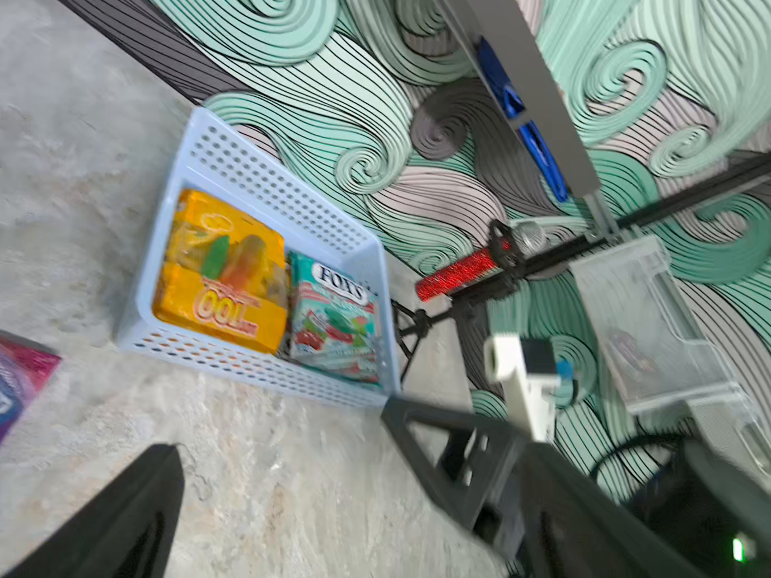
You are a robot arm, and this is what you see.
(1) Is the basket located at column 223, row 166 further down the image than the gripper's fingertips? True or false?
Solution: False
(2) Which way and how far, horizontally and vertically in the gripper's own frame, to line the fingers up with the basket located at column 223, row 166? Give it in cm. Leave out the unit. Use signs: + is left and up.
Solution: 16.2, -4.3
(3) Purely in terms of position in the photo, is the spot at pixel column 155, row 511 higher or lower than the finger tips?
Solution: Lower
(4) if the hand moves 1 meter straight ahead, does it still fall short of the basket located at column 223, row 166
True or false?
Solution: False
